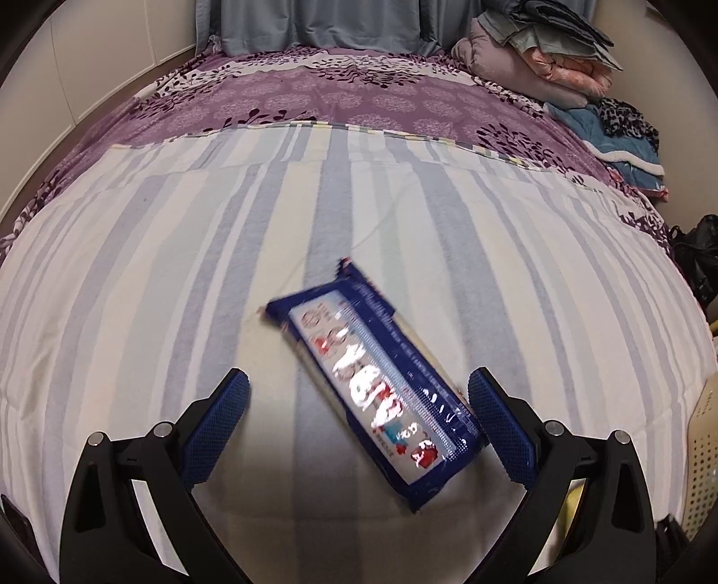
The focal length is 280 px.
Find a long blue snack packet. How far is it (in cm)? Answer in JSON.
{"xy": [417, 431], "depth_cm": 9.5}
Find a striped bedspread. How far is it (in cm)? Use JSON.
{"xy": [135, 286], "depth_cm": 14.1}
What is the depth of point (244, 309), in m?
0.139
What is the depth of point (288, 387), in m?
0.118
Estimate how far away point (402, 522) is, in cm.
8.6
